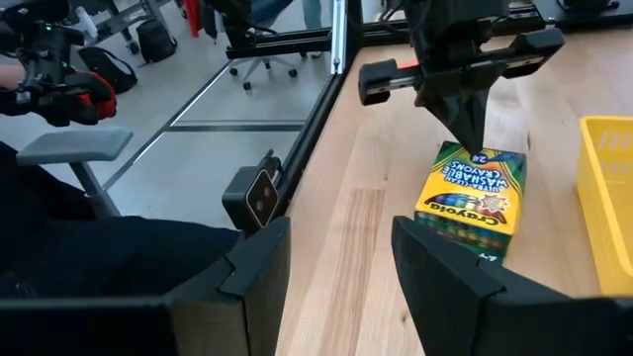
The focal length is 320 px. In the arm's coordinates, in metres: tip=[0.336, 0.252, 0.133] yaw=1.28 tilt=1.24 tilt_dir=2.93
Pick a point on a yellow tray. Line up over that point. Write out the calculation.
Yellow tray: pixel (609, 251)
Spot straight below the gripper: below the image
Error right in the image: about 0.144 m
Error up in the image: about 0.044 m
Image right, in the arm's axes = (cos(yaw), sin(yaw)) = (cos(1.28), sin(1.28)) = (0.287, 0.958)
Image up, in the arm's axes = (-sin(yaw), cos(yaw)) = (-0.958, 0.287)
Move = error right * image right + error up * image up = 0.144 * (0.287, 0.958) + 0.044 * (-0.958, 0.287) = (-0.001, 0.151) m
New position = tip + move = (0.336, 0.252) + (-0.001, 0.151) = (0.335, 0.403) m
Distance to move = sqrt((-0.001)^2 + 0.151^2) = 0.151 m
Lined up already (within 0.02 m)? 0.151 >= 0.02, so no
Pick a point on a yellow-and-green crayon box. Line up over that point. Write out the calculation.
Yellow-and-green crayon box: pixel (471, 198)
Spot straight below the gripper: below the image
Error right in the image: about 0.089 m
Error up in the image: about 0.109 m
Image right, in the arm's axes = (cos(yaw), sin(yaw)) = (cos(1.28), sin(1.28)) = (0.287, 0.958)
Image up, in the arm's axes = (-sin(yaw), cos(yaw)) = (-0.958, 0.287)
Move = error right * image right + error up * image up = 0.089 * (0.287, 0.958) + 0.109 * (-0.958, 0.287) = (-0.079, 0.117) m
New position = tip + move = (0.336, 0.252) + (-0.079, 0.117) = (0.257, 0.369) m
Distance to move = sqrt((-0.079)^2 + 0.117^2) = 0.141 m
Lined up already (within 0.02 m)? 0.141 >= 0.02, so no
